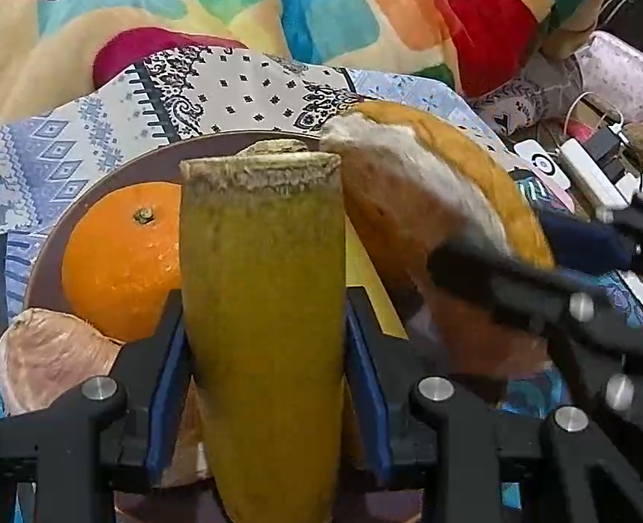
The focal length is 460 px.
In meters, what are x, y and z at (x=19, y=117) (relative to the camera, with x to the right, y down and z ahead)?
(-0.221, -0.099, 0.274)

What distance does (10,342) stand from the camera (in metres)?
0.108

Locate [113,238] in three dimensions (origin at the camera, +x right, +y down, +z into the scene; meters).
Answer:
(-0.064, -0.006, 0.134)

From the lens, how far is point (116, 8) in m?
0.299

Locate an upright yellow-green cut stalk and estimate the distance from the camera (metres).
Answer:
[265, 339], 0.094 metres

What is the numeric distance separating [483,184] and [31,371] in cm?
13.8

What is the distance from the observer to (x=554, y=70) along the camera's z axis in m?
0.624

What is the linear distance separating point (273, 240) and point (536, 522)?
73 mm

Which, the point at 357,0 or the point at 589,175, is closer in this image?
the point at 357,0

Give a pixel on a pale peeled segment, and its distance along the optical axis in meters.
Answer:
(52,369), 0.113 meters

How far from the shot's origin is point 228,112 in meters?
0.311

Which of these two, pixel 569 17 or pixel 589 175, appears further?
pixel 589 175

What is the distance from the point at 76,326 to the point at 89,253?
2.4cm

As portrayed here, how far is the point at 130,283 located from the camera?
0.130m

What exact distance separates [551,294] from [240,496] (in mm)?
96

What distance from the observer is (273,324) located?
0.093 m

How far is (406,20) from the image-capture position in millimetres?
458

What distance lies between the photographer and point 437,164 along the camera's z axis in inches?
4.99

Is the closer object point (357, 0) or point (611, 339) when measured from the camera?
point (611, 339)
